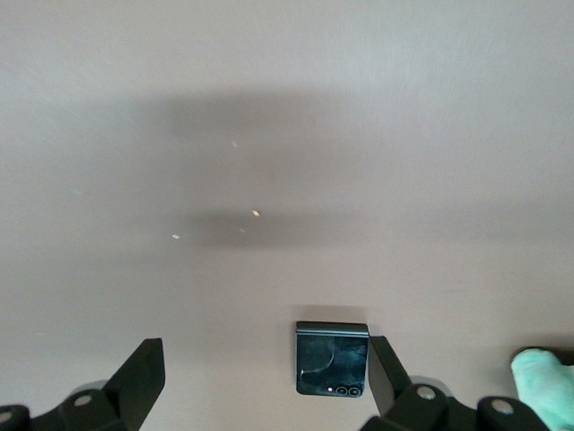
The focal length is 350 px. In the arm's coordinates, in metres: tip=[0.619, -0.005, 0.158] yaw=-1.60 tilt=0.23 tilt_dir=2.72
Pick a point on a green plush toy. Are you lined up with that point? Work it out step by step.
Green plush toy: at (544, 382)
Going straight down, the gripper lands at: (291, 224)
Error right in the picture ≈ 0.228 m
Error up in the picture ≈ -0.131 m
Picture right, in the arm's axes = (cos(yaw), sin(yaw)) = (cos(-1.60), sin(-1.60)) = (-0.029, -1.000)
Picture up, in the arm's axes = (-sin(yaw), cos(yaw)) = (1.000, -0.029)
Move = error right × picture right + error up × picture up = 0.228 × (-0.029, -1.000) + (-0.131) × (1.000, -0.029) = (-0.138, -0.224) m
Target = tip + move = (0.619, -0.005) + (-0.138, -0.224) = (0.481, -0.229) m
Length of the move = √((-0.138)² + (-0.224)²) = 0.263 m
Lined up (within 0.02 m)? 0.263 ≥ 0.02, so no
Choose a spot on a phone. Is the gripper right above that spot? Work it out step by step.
Phone: at (332, 349)
Going straight down, the gripper lands at: (291, 224)
Error right in the picture ≈ 0.041 m
Error up in the picture ≈ -0.128 m
Picture right, in the arm's axes = (cos(yaw), sin(yaw)) = (cos(-1.60), sin(-1.60)) = (-0.029, -1.000)
Picture up, in the arm's axes = (-sin(yaw), cos(yaw)) = (1.000, -0.029)
Move = error right × picture right + error up × picture up = 0.041 × (-0.029, -1.000) + (-0.128) × (1.000, -0.029) = (-0.129, -0.037) m
Target = tip + move = (0.619, -0.005) + (-0.129, -0.037) = (0.490, -0.042) m
Length of the move = √((-0.129)² + (-0.037)²) = 0.134 m
Lined up (within 0.02 m)? 0.134 ≥ 0.02, so no
